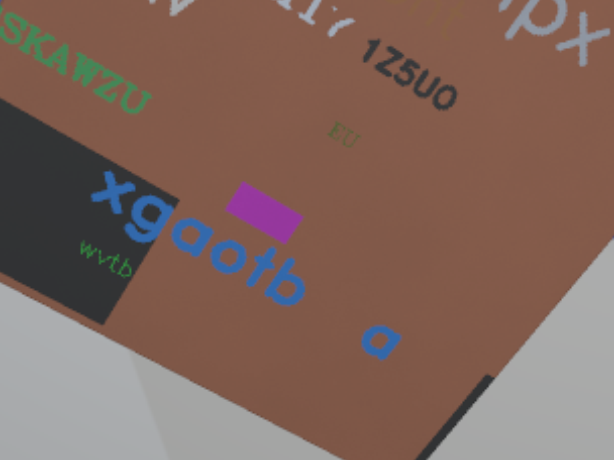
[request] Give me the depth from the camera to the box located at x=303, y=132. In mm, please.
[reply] Approx. 196 millimetres
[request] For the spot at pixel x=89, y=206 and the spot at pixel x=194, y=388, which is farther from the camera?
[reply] The spot at pixel x=194, y=388
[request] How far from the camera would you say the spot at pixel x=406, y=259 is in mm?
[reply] Approx. 208 millimetres
